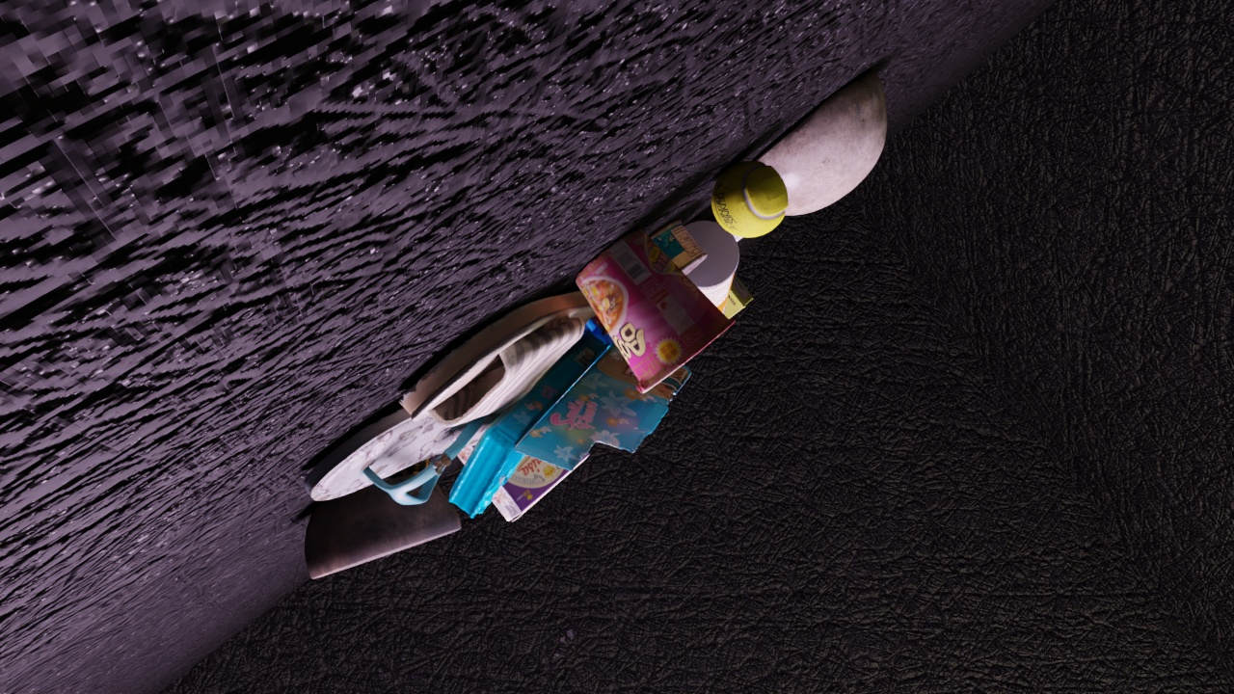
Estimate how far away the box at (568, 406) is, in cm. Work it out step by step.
Edge pixels: (450, 501), (687, 368)
True span ≈ 24.7 cm
Span in the image = sqrt((687 - 450)^2 + (501 - 368)^2) = 272 px
Focal length ≈ 880 px
Distance from the camera = focal length * true span / span in the image = 880 * 24.7 / 272 = 79.9 cm
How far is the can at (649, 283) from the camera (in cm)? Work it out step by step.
Edge pixels: (588, 304), (720, 305)
True span ≈ 13.0 cm
Span in the image = sqrt((720 - 588)^2 + (305 - 304)^2) = 132 px
Distance from the camera = focal length * true span / span in the image = 880 * 13.0 / 132 = 86.7 cm
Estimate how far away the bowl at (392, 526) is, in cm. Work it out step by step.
Edge pixels: (305, 560), (457, 509)
True span ≈ 17.1 cm
Span in the image = sqrt((457 - 305)^2 + (560 - 509)^2) = 160 px
Distance from the camera = focal length * true span / span in the image = 880 * 17.1 / 160 = 94.1 cm
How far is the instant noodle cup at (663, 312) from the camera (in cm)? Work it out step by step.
Edge pixels: (603, 252), (688, 360)
True span ≈ 11.3 cm
Span in the image = sqrt((688 - 603)^2 + (360 - 252)^2) = 137 px
Distance from the camera = focal length * true span / span in the image = 880 * 11.3 / 137 = 72.6 cm
